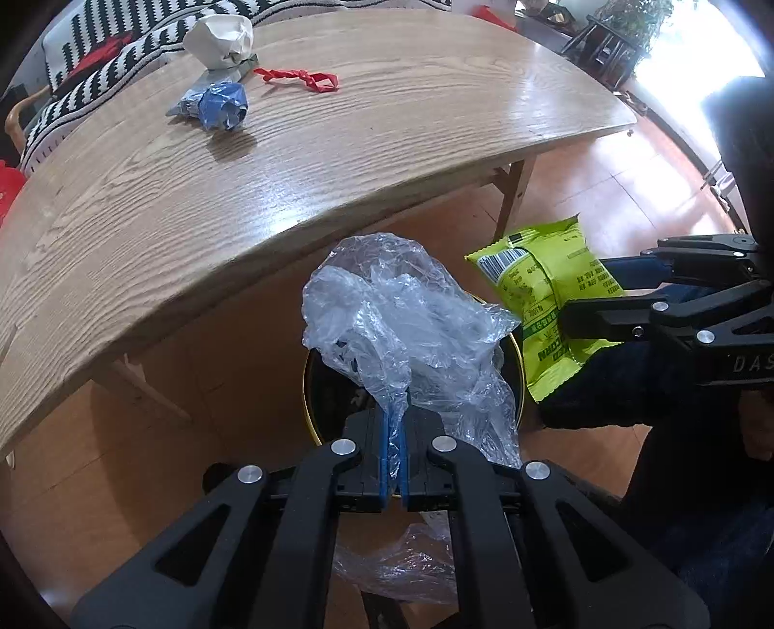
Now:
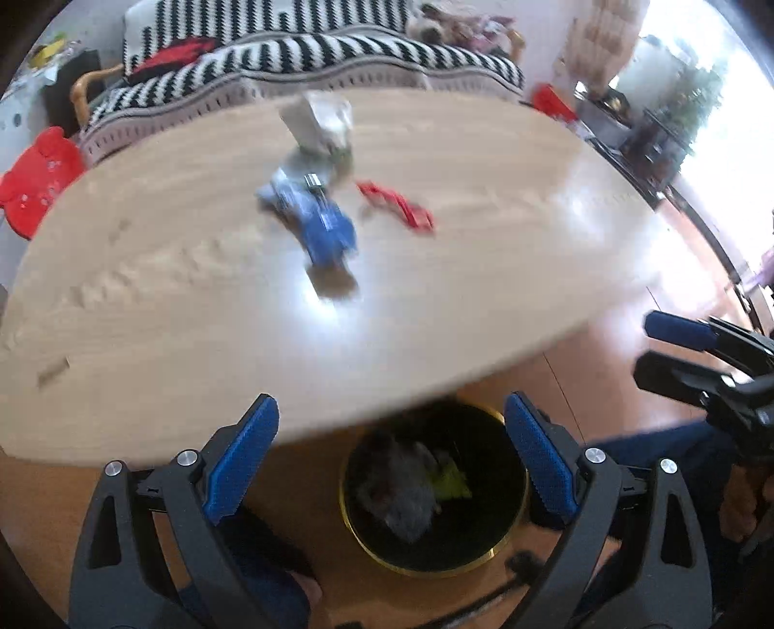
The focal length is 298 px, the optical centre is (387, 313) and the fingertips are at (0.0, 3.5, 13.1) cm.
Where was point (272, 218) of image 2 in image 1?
[180, 124]
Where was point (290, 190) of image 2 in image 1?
[193, 95]
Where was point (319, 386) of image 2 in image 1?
[212, 226]
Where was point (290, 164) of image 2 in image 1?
[198, 84]
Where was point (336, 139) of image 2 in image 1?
[236, 46]
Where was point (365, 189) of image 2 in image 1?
[267, 75]
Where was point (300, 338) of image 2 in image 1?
[197, 196]
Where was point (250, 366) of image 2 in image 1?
[150, 234]
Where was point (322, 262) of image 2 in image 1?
[215, 127]
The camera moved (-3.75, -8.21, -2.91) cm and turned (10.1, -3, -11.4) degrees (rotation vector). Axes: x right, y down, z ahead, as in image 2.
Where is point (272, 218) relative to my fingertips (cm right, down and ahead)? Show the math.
In image 1: (180, 124)
Lens distortion: too large to triangulate
Depth by eye ≈ 24.5 cm
Right of the camera ≈ -10.5 cm
Down from the camera ≈ -8.6 cm
Offset = (right, down, depth) − fingertips = (-10.5, -8.6, 24.5) − (0.0, 3.5, 13.1) = (-10.5, -12.1, 11.4) cm
Would closing now pinch that exact spot? no
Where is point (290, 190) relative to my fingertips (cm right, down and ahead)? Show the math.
In image 1: (193, 95)
Lens distortion: too large to triangulate
Depth by eye ≈ 23.8 cm
Right of the camera ≈ -8.7 cm
Down from the camera ≈ -11.0 cm
Offset = (right, down, depth) − fingertips = (-8.7, -11.0, 23.8) − (0.0, 3.5, 13.1) = (-8.7, -14.5, 10.7) cm
Would closing now pinch that exact spot? no
